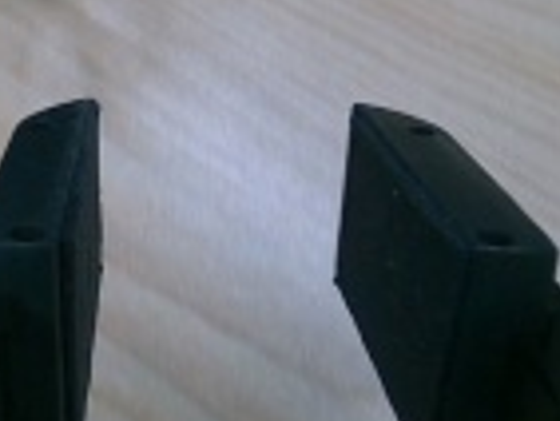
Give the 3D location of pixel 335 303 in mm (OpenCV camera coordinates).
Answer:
(9, 16, 155)

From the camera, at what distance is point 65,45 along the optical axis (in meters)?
0.175

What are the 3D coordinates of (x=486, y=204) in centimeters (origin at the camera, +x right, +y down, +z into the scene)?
(1.9, -0.1, 8.7)

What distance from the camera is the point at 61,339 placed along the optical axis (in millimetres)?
79

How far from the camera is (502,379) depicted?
0.085 m

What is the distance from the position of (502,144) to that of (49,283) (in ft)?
0.377

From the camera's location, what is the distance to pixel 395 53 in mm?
178

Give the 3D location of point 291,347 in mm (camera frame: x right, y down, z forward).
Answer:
(1, 23, 151)

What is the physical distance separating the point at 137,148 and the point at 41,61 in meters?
0.029

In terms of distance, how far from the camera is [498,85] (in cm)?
17.6

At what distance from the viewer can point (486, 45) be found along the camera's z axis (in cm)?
18.0

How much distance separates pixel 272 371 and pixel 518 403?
0.226 feet

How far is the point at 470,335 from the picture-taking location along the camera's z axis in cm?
8.2

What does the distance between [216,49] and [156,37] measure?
1.3cm

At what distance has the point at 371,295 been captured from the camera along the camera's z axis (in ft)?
0.339

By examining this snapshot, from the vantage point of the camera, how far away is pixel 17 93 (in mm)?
169
